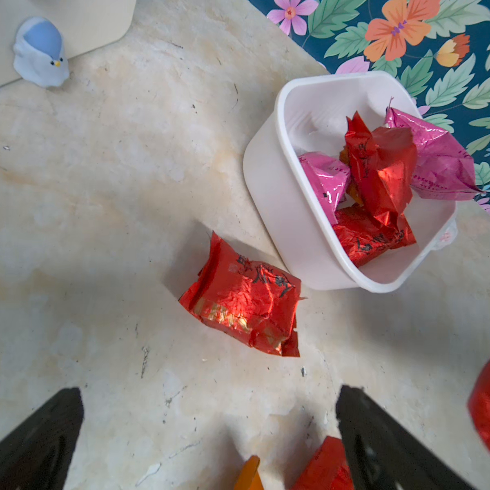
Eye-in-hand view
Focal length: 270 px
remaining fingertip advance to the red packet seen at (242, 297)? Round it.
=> Around 8 cm forward.
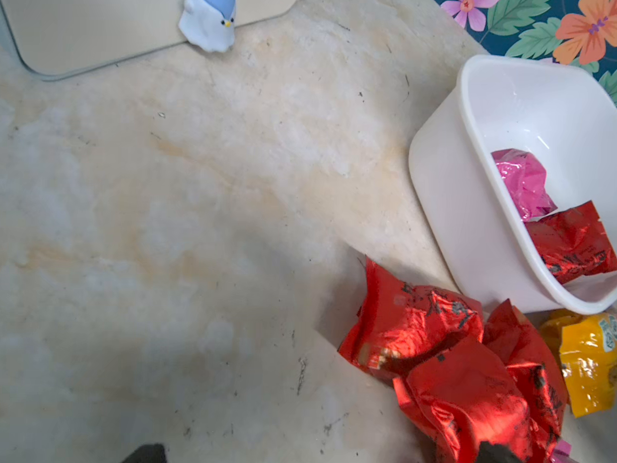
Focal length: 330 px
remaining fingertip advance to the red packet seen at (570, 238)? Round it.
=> Around 17 cm forward.
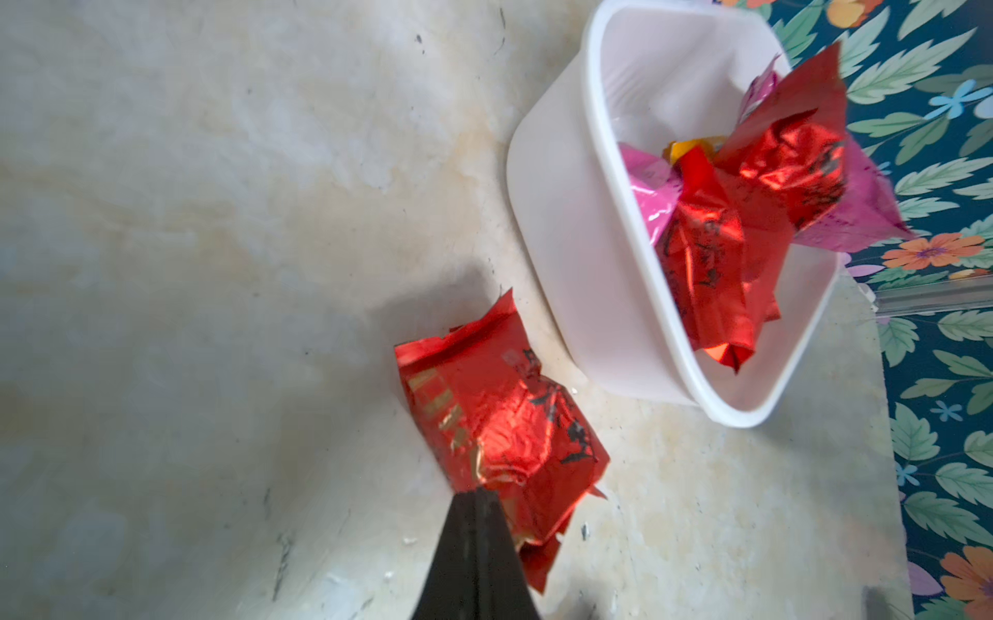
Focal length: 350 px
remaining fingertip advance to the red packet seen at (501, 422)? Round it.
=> Around 2 cm forward.
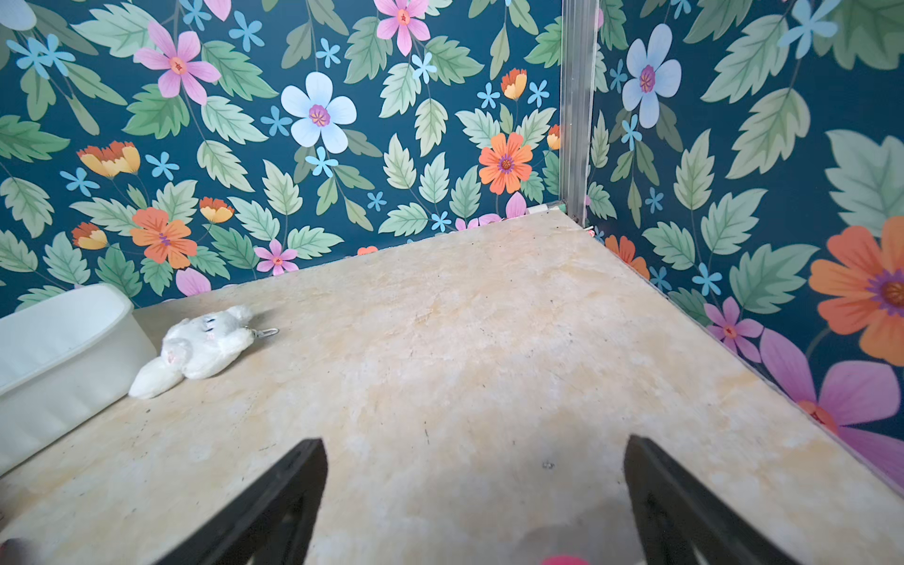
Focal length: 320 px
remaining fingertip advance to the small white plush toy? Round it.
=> Around 18 cm forward.
